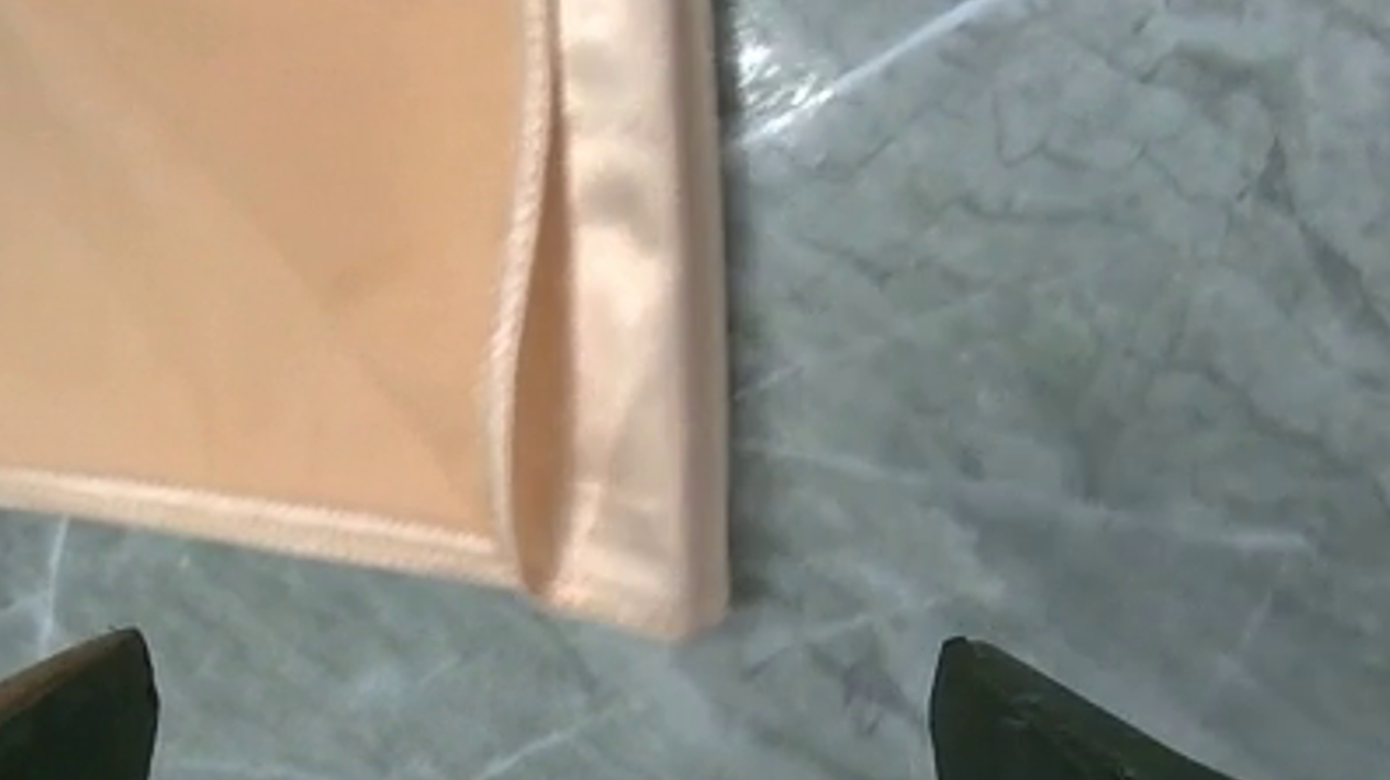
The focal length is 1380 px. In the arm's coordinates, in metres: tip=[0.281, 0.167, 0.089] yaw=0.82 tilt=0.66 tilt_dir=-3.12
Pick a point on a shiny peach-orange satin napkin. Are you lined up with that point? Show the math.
Shiny peach-orange satin napkin: at (201, 54)
Spot straight below the gripper: (801, 438)
Error right in the image ≈ -0.111 m
Error up in the image ≈ 0.053 m
Image right, in the arm's axes = (cos(yaw), sin(yaw)) = (cos(0.82), sin(0.82)) = (0.682, 0.731)
Image up, in the arm's axes = (-sin(yaw), cos(yaw)) = (-0.731, 0.682)
Move = error right · image right + error up · image up = -0.111 · (0.682, 0.731) + 0.053 · (-0.731, 0.682) = (-0.114, -0.045) m
Goal = tip + move = (0.281, 0.167) + (-0.114, -0.045) = (0.167, 0.122) m
Length of the move = √((-0.114)² + (-0.045)²) = 0.123 m
Lined up (within 0.02 m)? 0.123 ≥ 0.02, so no
